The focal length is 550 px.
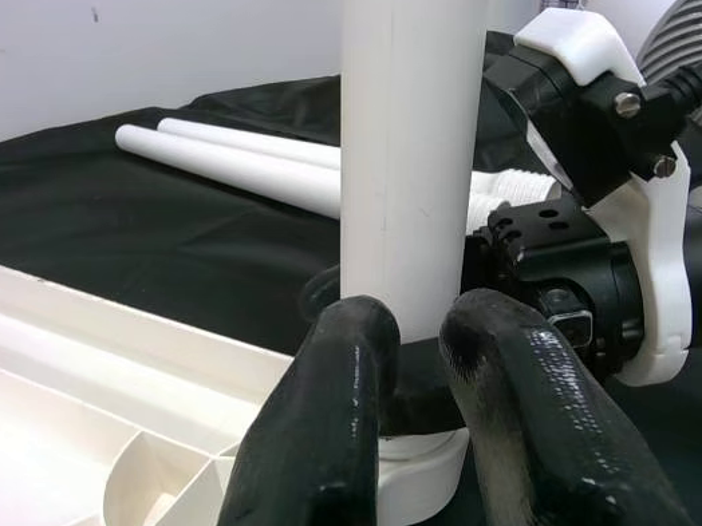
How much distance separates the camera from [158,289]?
362mm

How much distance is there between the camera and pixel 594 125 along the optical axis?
0.136m

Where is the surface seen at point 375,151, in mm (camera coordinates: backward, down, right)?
(-143, -29, 7)

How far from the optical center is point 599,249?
0.159 meters

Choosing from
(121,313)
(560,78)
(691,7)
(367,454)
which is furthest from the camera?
(691,7)

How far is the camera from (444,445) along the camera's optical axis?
17.8 cm

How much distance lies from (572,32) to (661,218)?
57 millimetres

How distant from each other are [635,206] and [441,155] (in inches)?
2.36

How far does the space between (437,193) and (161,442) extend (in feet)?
0.418

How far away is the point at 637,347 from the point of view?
161mm

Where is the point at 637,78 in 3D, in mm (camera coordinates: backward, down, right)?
(-135, -47, 73)

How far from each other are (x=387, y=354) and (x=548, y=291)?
0.085 meters

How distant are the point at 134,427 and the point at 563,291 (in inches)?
6.11

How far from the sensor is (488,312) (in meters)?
0.083

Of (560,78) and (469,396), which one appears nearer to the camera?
(469,396)

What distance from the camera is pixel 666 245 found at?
0.152 m

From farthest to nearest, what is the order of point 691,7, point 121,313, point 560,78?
point 691,7
point 121,313
point 560,78

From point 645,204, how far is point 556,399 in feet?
0.356

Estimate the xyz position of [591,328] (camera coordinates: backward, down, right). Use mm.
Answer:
(-154, 19, 70)

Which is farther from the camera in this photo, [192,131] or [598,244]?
[192,131]

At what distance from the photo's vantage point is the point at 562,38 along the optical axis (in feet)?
0.446

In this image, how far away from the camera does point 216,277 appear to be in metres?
0.373

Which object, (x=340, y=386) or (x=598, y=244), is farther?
(x=598, y=244)
